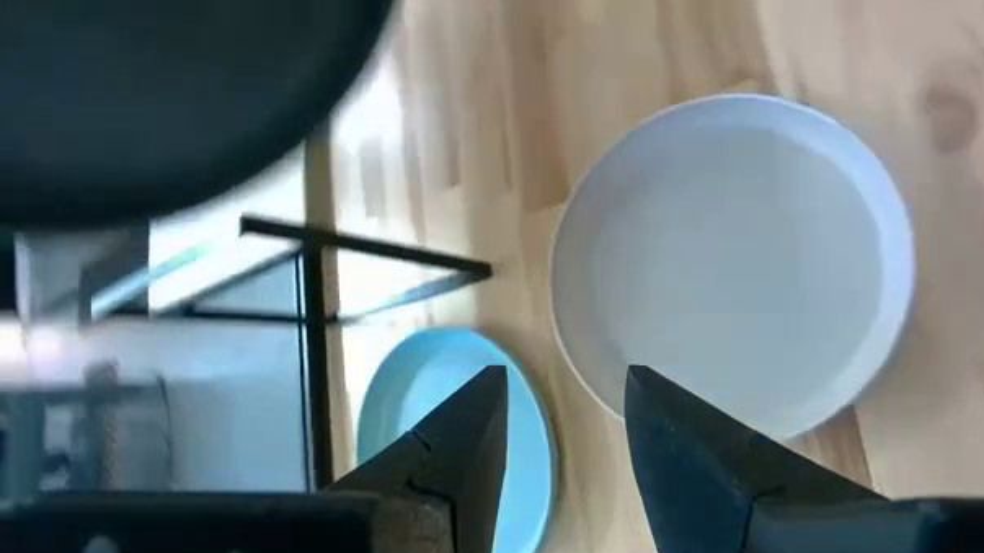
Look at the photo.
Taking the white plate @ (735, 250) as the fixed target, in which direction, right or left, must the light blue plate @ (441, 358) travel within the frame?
right
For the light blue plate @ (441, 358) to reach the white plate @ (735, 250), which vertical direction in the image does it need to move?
up
